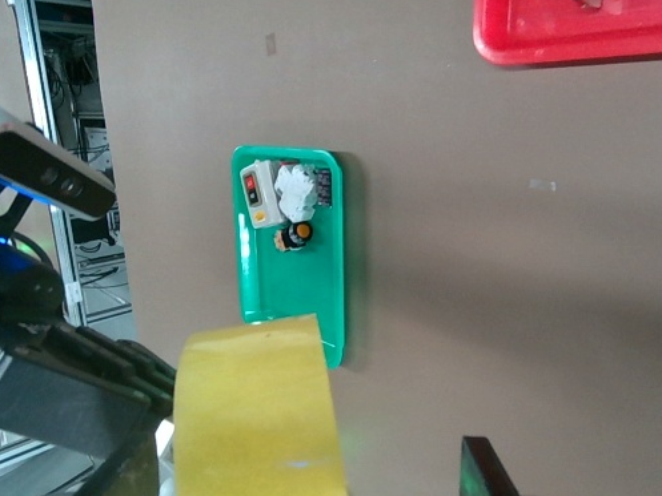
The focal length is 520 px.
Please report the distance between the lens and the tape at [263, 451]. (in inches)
5.9
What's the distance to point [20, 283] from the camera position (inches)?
10.1
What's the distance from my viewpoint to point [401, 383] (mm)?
735
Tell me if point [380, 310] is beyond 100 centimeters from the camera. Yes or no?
no
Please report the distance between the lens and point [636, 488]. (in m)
0.512
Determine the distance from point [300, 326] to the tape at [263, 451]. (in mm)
49
